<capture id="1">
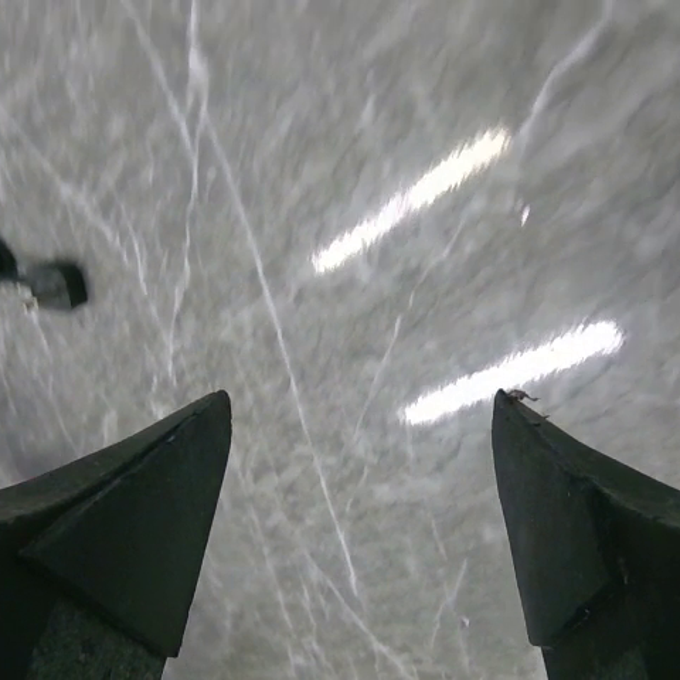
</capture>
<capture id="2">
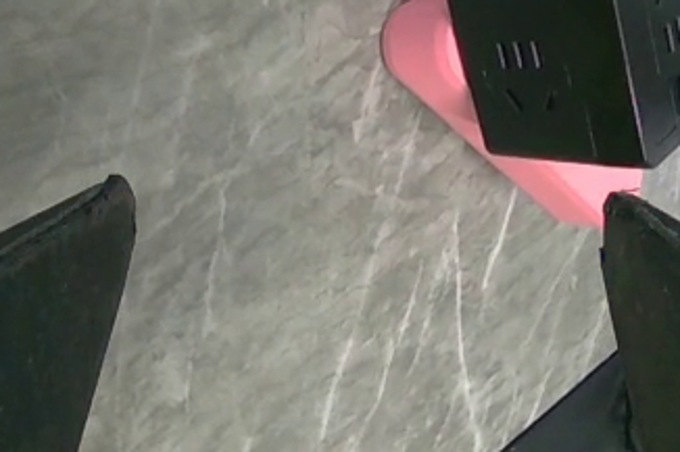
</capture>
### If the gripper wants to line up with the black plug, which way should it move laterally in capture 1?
Left.

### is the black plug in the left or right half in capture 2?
Right.

